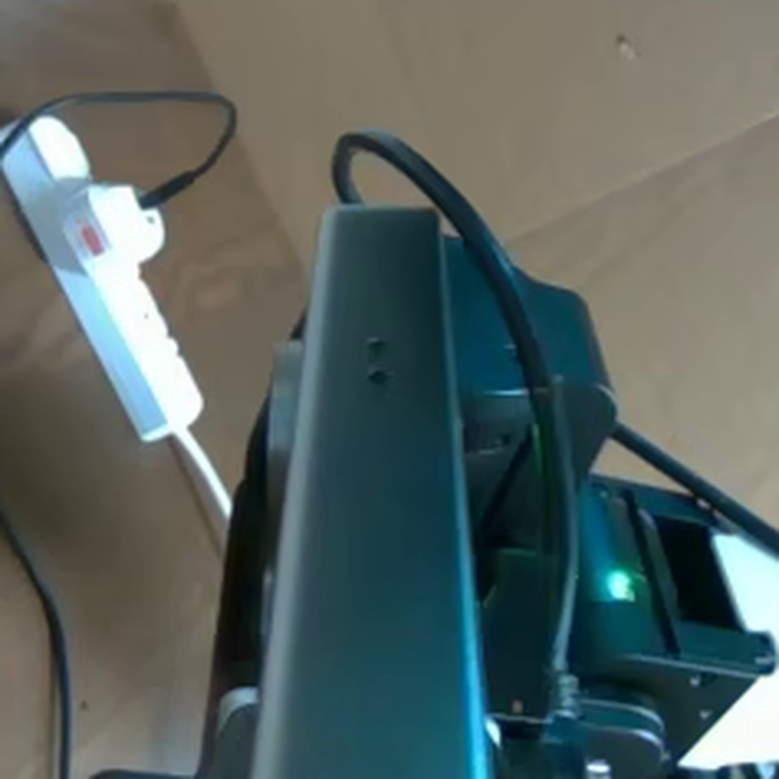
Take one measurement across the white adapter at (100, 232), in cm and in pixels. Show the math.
Actual size ≈ 20.4 cm
Opposite edges: (41, 119), (196, 416)
Size in the image = √((196 - 41)² + (416 - 119)²) = 335 px
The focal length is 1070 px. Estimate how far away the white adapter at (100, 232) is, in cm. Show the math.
Distance from the camera = focal length · actual size / size in the image = 1070 · 20.4 / 335 = 65.2 cm
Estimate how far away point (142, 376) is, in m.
0.652
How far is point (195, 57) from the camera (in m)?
1.050
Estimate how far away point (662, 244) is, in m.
0.998
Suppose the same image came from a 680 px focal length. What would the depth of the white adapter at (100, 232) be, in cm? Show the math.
Distance from the camera = focal length · actual size / size in the image = 680 · 20.4 / 335 = 41.4 cm
